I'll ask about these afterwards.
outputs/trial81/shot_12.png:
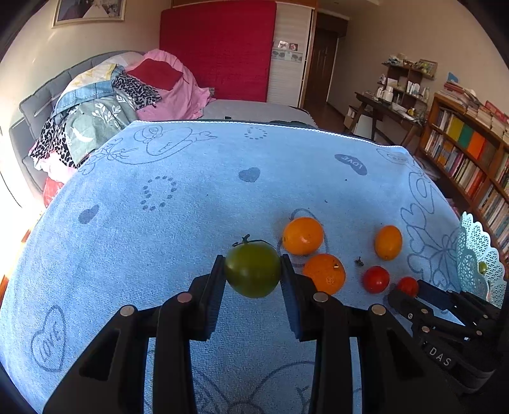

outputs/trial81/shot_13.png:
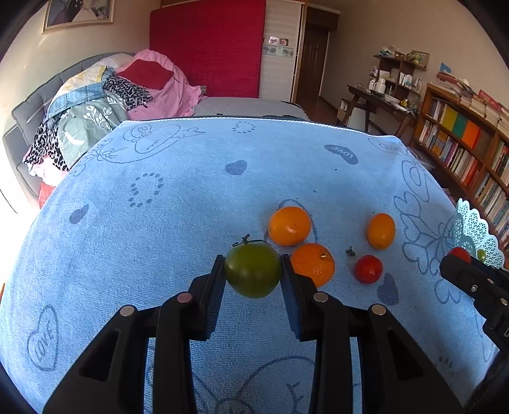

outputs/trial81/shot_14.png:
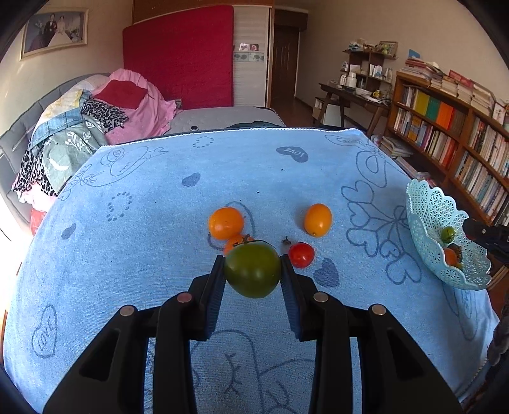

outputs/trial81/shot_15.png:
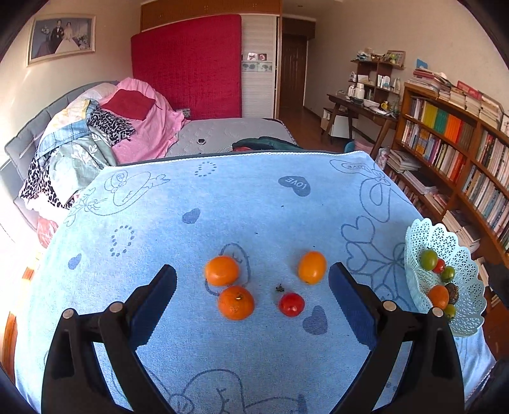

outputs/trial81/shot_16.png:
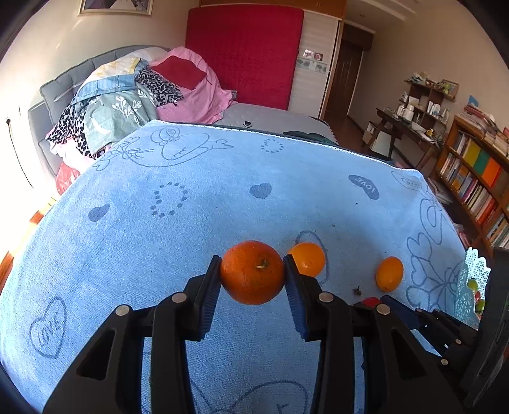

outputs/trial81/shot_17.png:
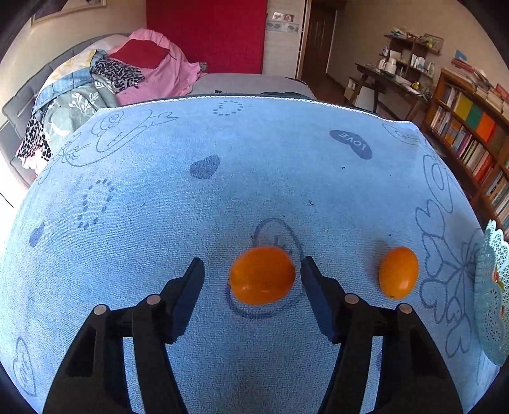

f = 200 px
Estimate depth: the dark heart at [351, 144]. 0.250 m
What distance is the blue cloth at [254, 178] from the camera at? 0.191 m
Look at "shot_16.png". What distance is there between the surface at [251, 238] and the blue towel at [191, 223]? 0.072 m
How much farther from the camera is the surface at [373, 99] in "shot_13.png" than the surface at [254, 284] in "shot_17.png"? 1.384 m
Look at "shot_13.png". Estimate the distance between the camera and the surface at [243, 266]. 0.102 m
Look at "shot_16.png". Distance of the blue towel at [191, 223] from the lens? 0.219 m
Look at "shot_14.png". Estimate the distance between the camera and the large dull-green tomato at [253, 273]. 0.101 m
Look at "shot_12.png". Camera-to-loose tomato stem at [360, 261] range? 0.186 m
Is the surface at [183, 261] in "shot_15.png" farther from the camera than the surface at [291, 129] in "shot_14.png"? no
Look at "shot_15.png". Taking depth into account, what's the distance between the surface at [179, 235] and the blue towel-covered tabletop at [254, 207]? 0.135 m
